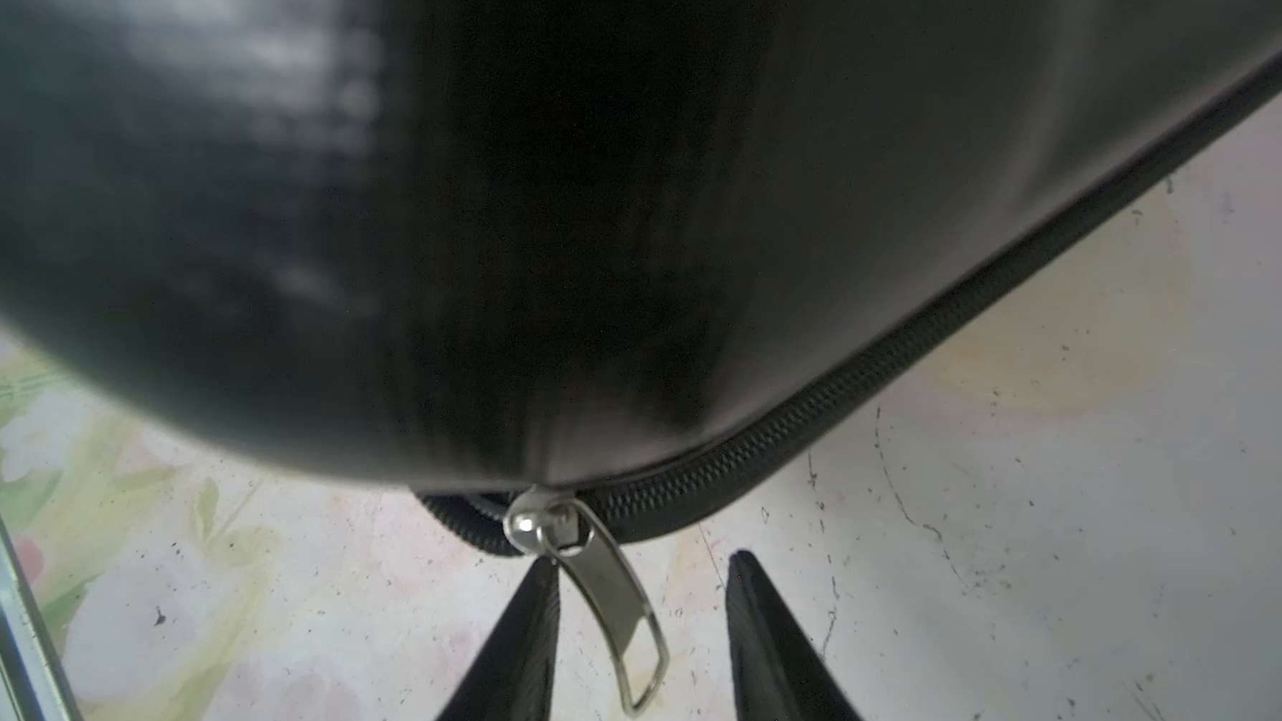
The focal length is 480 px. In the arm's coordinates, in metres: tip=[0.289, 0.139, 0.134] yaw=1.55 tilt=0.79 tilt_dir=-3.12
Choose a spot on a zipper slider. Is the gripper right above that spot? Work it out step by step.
Zipper slider: pixel (577, 545)
Going straight down, the gripper lands at: (638, 579)
Error right in the image ≈ -0.012 m
Error up in the image ≈ 0.007 m
Image right, in the arm's axes = (cos(yaw), sin(yaw)) = (cos(1.55), sin(1.55)) = (0.021, 1.000)
Image up, in the arm's axes = (-sin(yaw), cos(yaw)) = (-1.000, 0.021)
Move = error right * image right + error up * image up = -0.012 * (0.021, 1.000) + 0.007 * (-1.000, 0.021) = (-0.007, -0.012) m
Target = tip + move = (0.289, 0.139) + (-0.007, -0.012) = (0.282, 0.127) m
Distance to move = sqrt((-0.007)^2 + (-0.012)^2) = 0.014 m
Lined up (within 0.02 m)? 0.014 < 0.02, so yes
